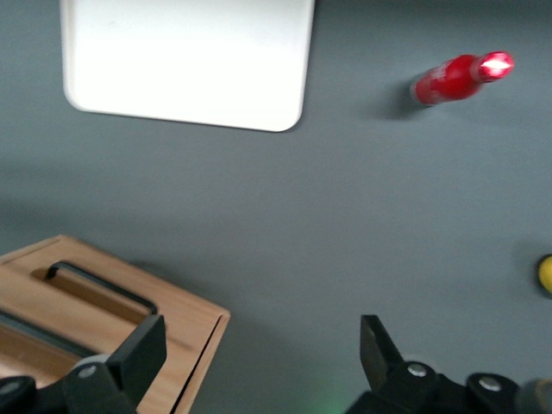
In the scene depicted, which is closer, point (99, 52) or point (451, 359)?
point (99, 52)

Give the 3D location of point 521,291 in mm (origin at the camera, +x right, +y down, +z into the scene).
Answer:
(425, 147, 579)

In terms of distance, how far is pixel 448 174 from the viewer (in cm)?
54.6

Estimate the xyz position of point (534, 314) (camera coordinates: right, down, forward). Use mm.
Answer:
(453, 191, 587)

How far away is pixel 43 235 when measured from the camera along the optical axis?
60.4 cm

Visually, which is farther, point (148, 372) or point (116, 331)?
point (116, 331)

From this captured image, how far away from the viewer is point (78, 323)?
39.4 centimetres

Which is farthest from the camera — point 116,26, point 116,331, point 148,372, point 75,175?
point 75,175

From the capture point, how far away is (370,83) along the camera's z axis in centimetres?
52.4

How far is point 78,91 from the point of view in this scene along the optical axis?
54.8 cm

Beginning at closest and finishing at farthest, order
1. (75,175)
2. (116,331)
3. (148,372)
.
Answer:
1. (148,372)
2. (116,331)
3. (75,175)

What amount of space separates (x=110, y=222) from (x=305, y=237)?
1.147 ft

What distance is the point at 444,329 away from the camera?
60.2 cm

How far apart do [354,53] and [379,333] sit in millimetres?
495

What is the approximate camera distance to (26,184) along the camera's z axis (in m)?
0.586

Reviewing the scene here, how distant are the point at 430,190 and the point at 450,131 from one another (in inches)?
3.89

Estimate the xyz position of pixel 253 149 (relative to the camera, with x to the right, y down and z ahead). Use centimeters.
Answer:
(-4.5, -9.6, 55.5)

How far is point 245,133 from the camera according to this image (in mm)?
550

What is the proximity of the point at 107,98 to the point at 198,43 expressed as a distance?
0.179m

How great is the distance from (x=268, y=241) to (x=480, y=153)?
0.380 metres

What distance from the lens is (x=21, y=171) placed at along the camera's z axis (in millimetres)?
582

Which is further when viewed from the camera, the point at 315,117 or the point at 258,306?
the point at 258,306

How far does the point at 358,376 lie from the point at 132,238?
49.5 centimetres
